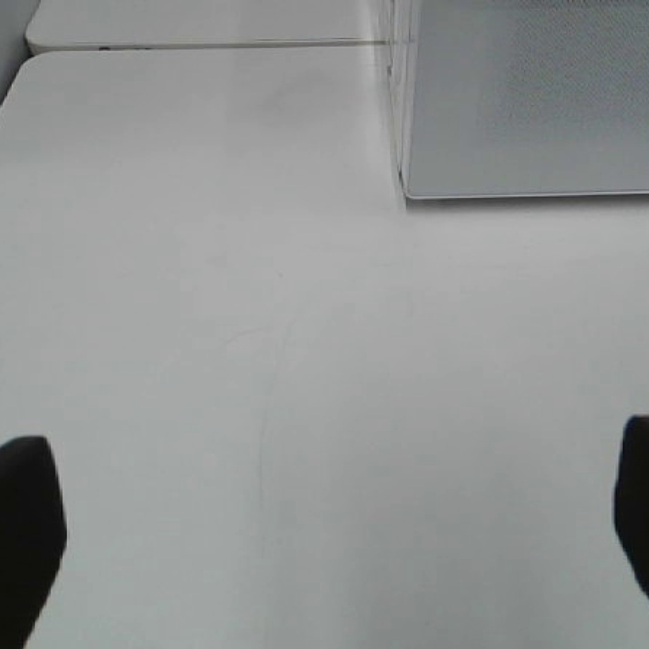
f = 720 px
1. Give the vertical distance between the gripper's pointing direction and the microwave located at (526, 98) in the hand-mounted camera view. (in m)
0.039m up.
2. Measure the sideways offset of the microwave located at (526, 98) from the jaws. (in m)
0.125m right.
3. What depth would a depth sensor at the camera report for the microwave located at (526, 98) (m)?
0.465m.
